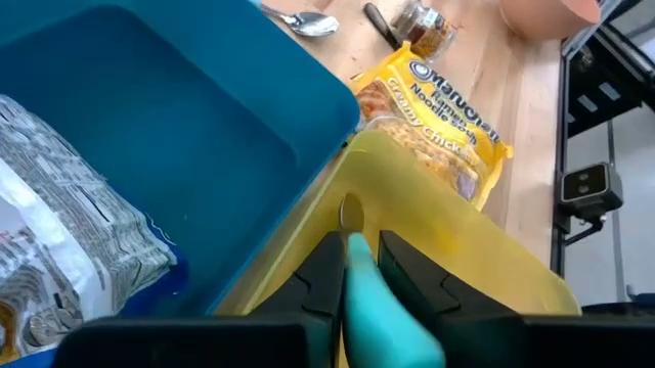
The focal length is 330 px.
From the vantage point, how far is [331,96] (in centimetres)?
19.2

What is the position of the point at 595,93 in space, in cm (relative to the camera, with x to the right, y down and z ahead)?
(52.5, -18.6, 65.1)

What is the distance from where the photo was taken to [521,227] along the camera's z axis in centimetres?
32.2

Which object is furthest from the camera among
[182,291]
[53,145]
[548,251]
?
[548,251]

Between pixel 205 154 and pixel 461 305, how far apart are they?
0.598ft

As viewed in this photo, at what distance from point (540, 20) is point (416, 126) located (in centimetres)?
34.4

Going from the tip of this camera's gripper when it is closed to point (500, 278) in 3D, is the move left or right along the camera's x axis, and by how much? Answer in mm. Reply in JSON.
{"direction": "right", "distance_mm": 101}

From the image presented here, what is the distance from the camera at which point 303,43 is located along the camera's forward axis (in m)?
0.281

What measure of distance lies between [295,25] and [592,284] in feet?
7.007

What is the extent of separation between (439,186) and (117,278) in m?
0.178

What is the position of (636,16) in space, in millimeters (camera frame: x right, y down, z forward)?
(1517, -847, 1637)

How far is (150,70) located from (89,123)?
0.170 ft

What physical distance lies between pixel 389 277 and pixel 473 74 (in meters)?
0.375

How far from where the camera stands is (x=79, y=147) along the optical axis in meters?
0.176

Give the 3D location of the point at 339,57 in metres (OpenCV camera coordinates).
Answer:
(0.008, -0.115, 0.295)

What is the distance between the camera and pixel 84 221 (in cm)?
11.4

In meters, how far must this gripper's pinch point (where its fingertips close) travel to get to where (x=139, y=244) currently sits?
0.095

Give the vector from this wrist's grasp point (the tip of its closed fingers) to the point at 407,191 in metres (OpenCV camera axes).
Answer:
(0.040, -0.016, 0.106)

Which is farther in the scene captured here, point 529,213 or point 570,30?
point 570,30

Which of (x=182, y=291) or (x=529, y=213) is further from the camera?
(x=529, y=213)

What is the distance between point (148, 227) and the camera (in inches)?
6.19

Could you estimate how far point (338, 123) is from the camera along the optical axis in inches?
7.85

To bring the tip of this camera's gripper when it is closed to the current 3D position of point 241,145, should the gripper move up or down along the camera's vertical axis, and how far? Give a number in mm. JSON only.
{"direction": "up", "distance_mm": 46}

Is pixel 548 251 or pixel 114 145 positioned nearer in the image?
pixel 114 145

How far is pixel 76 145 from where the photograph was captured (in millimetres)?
176

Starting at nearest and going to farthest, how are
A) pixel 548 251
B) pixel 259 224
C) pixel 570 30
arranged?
pixel 259 224 < pixel 548 251 < pixel 570 30

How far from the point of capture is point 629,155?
2471 mm
